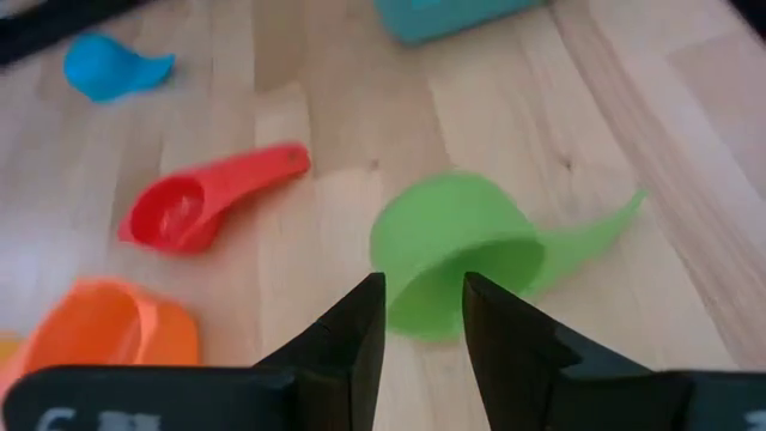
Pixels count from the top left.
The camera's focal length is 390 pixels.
If the robot picked up the green cup at x=453, y=229, which horizontal direction would it need to carry it to reach the orange cup at x=110, y=327?
(A) left (B) right
Answer: A
which vertical way in the frame should the gripper move to stay clear of the light blue cup at x=108, y=71?
(A) up (B) down
Answer: B
What should the robot do to move the light blue cup at x=108, y=71 to where the orange cup at x=110, y=327 is? Give the distances along the camera's left/right, up/down and forward/back.
(A) 3.7in right, 8.5in up, 5.0in back (B) 3.7in left, 8.5in up, 5.0in back (C) 3.7in right, 8.5in down, 5.0in back (D) 3.7in left, 8.5in down, 5.0in back
Answer: C
To reach the orange cup at x=110, y=327, which is stationary, would the green cup at x=453, y=229 move closer to the camera or farther from the camera?
(A) closer (B) farther
Answer: B
From the light blue cup at x=108, y=71, which vertical direction in the image leads to the green cup at x=453, y=229? Pick up or down.
(A) up (B) down
Answer: B
